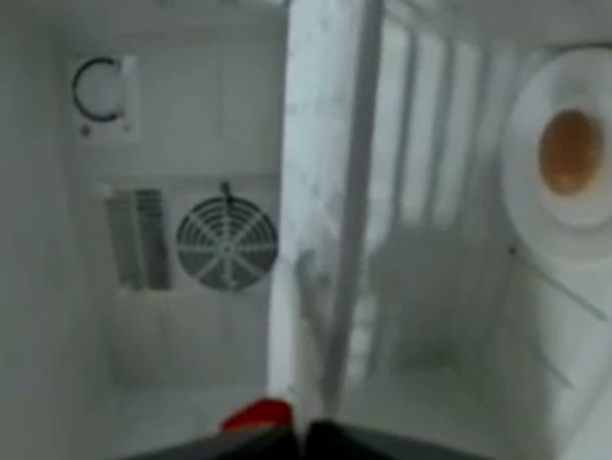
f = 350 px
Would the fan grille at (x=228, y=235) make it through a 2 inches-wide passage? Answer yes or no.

no

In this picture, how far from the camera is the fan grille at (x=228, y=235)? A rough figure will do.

approx. 27 centimetres

